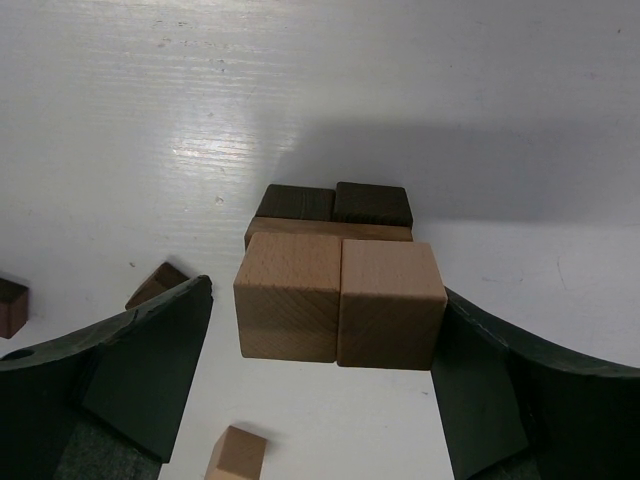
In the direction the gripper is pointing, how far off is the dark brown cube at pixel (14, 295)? Along where the gripper points, the separation between its tips and the dark brown cube at pixel (14, 295) is 1.0 in.
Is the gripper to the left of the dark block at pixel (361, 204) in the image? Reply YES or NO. YES
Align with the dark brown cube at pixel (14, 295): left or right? In the photo, the dark brown cube at pixel (14, 295) is found to the left of the gripper.
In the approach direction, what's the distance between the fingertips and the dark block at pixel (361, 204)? Looking down the gripper's axis, the fingertips are behind the dark block at pixel (361, 204) by 1.0 in.
